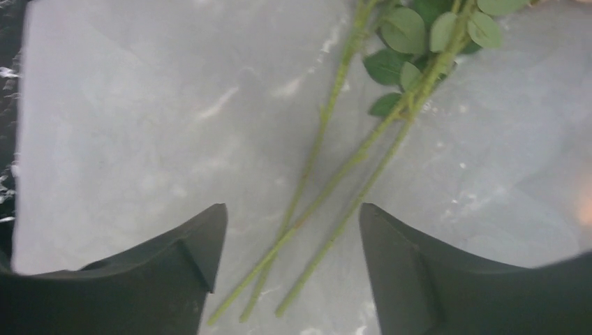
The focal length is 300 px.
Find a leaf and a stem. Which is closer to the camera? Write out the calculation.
Leaf: pixel (484, 28), depth ≈ 22.2 cm
Stem: pixel (358, 36), depth ≈ 25.4 cm
Comparison: 22.2 < 25.4
Closer to the camera: leaf
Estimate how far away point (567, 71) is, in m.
0.25
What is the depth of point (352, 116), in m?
0.27
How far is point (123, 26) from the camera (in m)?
0.27
